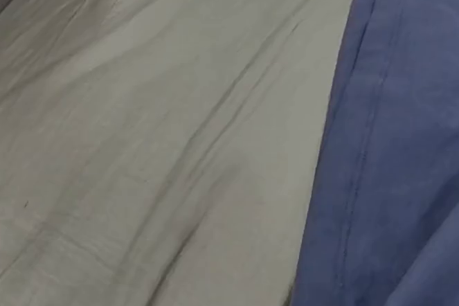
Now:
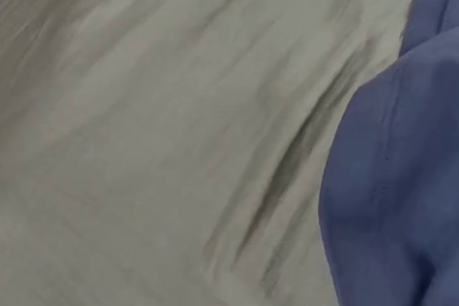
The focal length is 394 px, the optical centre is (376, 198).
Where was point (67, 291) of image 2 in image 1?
[117, 139]
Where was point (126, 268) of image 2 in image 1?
[168, 114]
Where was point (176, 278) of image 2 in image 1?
[207, 112]
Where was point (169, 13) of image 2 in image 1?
out of view
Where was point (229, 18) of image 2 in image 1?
out of view
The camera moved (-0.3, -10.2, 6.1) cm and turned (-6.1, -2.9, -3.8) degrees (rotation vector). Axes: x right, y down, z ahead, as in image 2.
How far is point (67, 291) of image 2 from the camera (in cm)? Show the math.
In image 1: (117, 139)
Lens distortion: too large to triangulate
Depth ≈ 12.9 cm
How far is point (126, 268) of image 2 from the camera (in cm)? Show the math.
In image 1: (168, 114)
Lens distortion: too large to triangulate
Depth ≈ 13.3 cm
